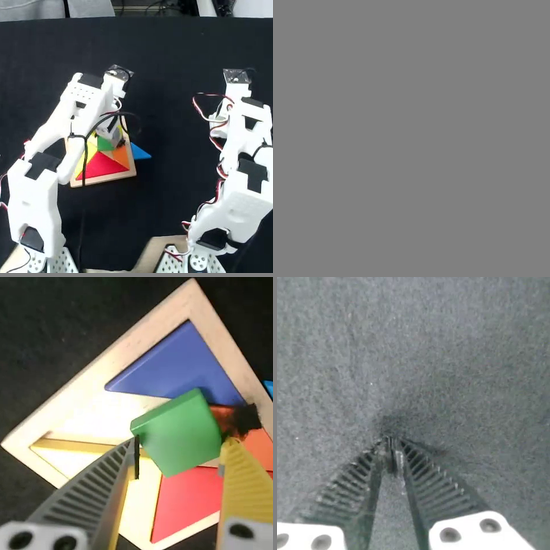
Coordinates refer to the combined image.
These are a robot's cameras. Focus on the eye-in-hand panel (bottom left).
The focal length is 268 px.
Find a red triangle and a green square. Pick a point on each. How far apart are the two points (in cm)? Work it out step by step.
Red triangle: pixel (184, 505), depth ~ 15.4 cm
Green square: pixel (177, 431), depth ~ 11.9 cm
Offset in the image plane ~ 4.7 cm
Depth offset = 15.4 - 11.9 = 3.5 cm
Distance = sqrt(offset in the image plane**2 + depth offset**2) = sqrt(4.7**2 + 3.5**2) = 5.9 cm
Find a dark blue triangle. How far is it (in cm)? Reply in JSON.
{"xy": [177, 367], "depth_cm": 11.4}
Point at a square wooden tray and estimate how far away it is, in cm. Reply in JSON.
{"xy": [82, 397], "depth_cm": 12.1}
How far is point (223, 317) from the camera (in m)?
0.112
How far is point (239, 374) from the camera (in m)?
0.116
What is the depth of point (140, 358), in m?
0.113
